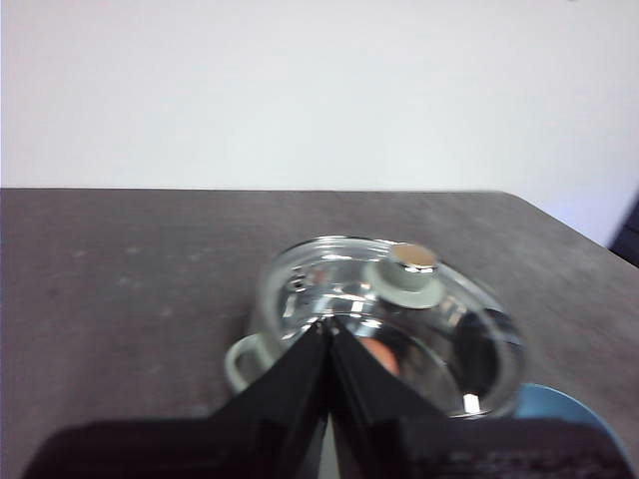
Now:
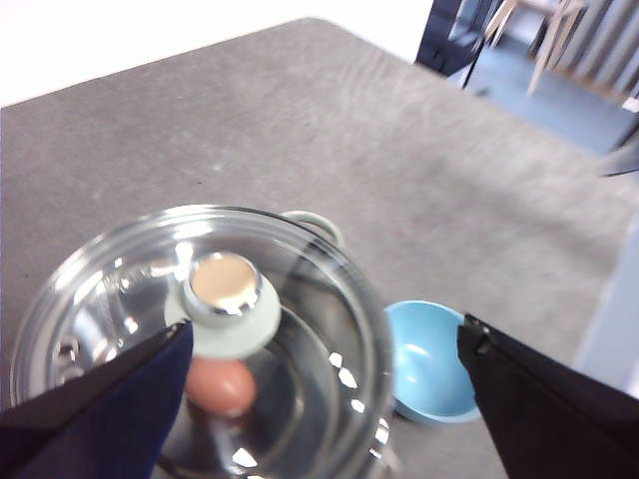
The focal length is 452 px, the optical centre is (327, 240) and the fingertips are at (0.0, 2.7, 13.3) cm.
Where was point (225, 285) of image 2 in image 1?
[412, 258]
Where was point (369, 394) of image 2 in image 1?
[504, 388]
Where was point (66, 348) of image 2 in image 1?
[297, 284]
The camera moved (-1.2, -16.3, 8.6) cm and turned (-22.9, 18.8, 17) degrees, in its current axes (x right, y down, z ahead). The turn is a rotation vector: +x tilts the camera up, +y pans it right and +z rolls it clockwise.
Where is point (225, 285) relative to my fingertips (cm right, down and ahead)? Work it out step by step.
Match in image 1: (412, 258)
Lens distortion: small
Corrected for the turn = (412, 258) rotated by (22.9, -18.8, -17) degrees = (236, 67)
Disparity in y = 67 - 285 = -218 px
Pixels from centre = 67 - 240 = -173 px
Depth = (focal length * move down - pixels from centre * move ahead) / disparity = (452 * (-16.3) - (-173) * 8.6) / (-218) = (-7367.6 - (-1487.8)) / (-218) = -5879.8 / (-218) = 27.0 cm
Right of the camera = (x - centre x) * depth / focal length = (225 - 327) * 27.0 / 452 = -6.1 cm
Down from the camera = (y - centre y) * depth / focal length = (285 - 240) * 27.0 / 452 = 2.7 cm
Offset = (right, down, depth) - fingertips = (-6.1, 2.7, 27.0) - (0.0, 2.7, 13.3) = (-6.1, 0.0, 13.7) cm
Between the fingers? no
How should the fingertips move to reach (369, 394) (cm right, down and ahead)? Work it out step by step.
Match in image 1: (504, 388)
Lens distortion: small
Corrected for the turn = (504, 388) rotated by (22.9, -18.8, -17) degrees = (351, 168)
Disparity in y = 168 - 394 = -226 px
Pixels from centre = 168 - 240 = -72 px
Depth = (focal length * move down - pixels from centre * move ahead) / disparity = (452 * (-16.3) - (-72) * 8.6) / (-226) = (-7367.6 - (-619.2)) / (-226) = -6748.4 / (-226) = 29.9 cm
Right of the camera = (x - centre x) * depth / focal length = (369 - 327) * 29.9 / 452 = 2.8 cm
Down from the camera = (y - centre y) * depth / focal length = (394 - 240) * 29.9 / 452 = 10.2 cm
Offset = (right, down, depth) - fingertips = (2.8, 10.2, 29.9) - (0.0, 2.7, 13.3) = (2.8, 7.5, 16.6) cm
Between the fingers? no
